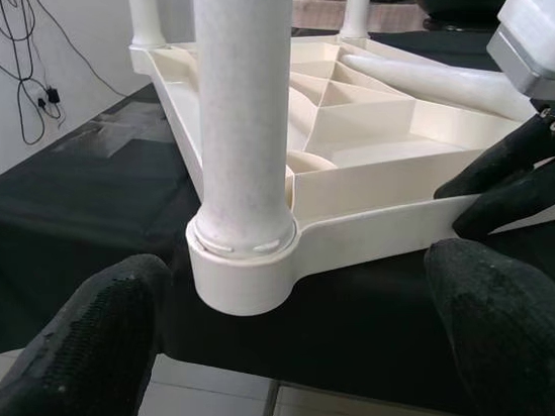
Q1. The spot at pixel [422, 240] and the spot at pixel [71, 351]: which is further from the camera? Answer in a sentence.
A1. Of the spot at pixel [422, 240] and the spot at pixel [71, 351], the more distant from the viewpoint is the spot at pixel [422, 240].

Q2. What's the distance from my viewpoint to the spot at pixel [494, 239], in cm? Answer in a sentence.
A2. Looking through the camera, the spot at pixel [494, 239] is about 21.8 cm away.

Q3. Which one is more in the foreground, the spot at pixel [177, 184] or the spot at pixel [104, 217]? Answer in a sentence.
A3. In the comparison between the spot at pixel [177, 184] and the spot at pixel [104, 217], the closer to the camera is the spot at pixel [104, 217].

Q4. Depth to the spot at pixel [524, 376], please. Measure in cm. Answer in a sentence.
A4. The image puts the spot at pixel [524, 376] at a depth of 6.5 cm.

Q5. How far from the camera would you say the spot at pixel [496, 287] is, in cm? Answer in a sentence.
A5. The spot at pixel [496, 287] lies at roughly 7.3 cm from the camera.

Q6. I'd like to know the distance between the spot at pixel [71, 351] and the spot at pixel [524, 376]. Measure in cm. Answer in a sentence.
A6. In the real scene, the spot at pixel [71, 351] and the spot at pixel [524, 376] are separated by 7.2 cm, point to point.

